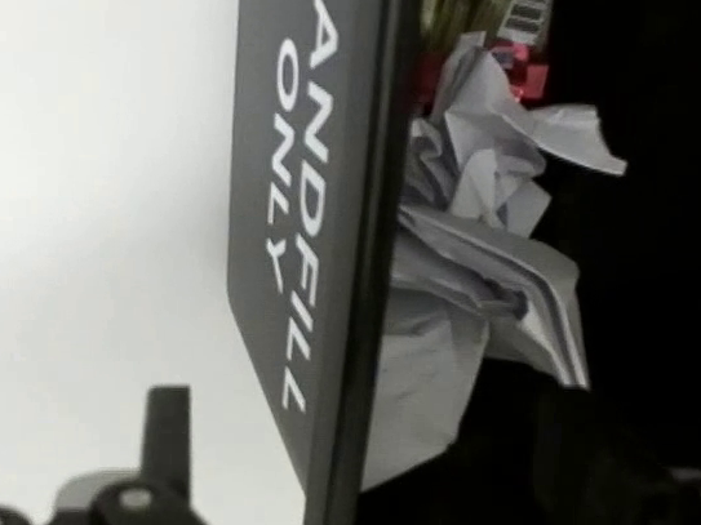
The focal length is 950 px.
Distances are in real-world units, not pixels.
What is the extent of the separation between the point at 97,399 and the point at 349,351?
205mm

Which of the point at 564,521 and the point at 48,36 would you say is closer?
the point at 564,521

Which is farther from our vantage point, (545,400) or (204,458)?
(204,458)

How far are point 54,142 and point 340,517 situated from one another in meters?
0.180

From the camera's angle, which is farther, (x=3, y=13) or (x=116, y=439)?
(x=116, y=439)

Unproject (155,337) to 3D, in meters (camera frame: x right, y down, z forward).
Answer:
(-0.072, 0.028, 0.344)

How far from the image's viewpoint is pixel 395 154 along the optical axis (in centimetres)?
15.6

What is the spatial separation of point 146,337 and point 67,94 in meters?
0.094

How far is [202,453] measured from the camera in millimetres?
369

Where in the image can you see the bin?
[270, 227]

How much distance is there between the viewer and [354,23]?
0.161m

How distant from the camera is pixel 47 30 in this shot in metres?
0.289

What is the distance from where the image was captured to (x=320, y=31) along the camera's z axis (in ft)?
0.609

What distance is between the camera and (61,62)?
295 mm

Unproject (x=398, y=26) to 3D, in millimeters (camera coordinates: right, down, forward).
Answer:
(6, -35, 146)

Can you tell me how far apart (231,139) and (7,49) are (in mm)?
80

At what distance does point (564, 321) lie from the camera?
24.8cm

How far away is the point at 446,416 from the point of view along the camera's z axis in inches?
10.00
